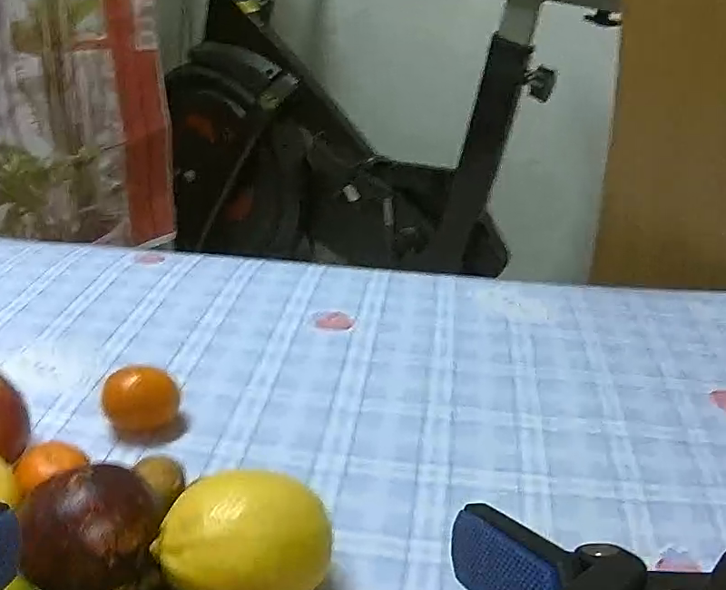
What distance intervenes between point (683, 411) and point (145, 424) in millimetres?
311

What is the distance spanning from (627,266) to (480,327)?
10.76 inches

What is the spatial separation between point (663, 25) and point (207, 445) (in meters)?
0.52

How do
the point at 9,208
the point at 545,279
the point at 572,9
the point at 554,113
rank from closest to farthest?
1. the point at 9,208
2. the point at 572,9
3. the point at 554,113
4. the point at 545,279

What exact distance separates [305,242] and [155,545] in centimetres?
115.0

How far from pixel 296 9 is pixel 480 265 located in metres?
0.75

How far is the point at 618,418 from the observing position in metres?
0.37

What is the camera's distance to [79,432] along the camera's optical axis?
1.095 ft

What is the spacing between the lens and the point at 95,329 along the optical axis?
42.9 cm

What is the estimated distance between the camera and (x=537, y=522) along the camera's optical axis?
0.972 feet

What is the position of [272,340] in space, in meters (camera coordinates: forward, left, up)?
(0.427, 0.057, -0.029)

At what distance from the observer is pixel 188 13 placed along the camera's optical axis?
1.52 meters

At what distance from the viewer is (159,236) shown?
1309mm

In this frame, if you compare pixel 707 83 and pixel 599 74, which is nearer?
pixel 707 83

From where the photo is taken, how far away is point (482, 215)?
1.11 metres

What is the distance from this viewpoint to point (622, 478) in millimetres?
324

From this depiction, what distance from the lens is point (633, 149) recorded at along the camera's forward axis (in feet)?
1.97

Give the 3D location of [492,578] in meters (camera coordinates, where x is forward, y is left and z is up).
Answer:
(0.118, -0.026, -0.052)

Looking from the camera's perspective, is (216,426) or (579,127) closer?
(216,426)

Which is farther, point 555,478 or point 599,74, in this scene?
point 599,74

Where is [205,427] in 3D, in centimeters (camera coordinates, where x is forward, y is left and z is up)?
(34.8, 8.3, -7.0)

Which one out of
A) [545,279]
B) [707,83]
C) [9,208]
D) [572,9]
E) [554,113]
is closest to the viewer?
[707,83]

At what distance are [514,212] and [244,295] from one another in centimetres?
97.6
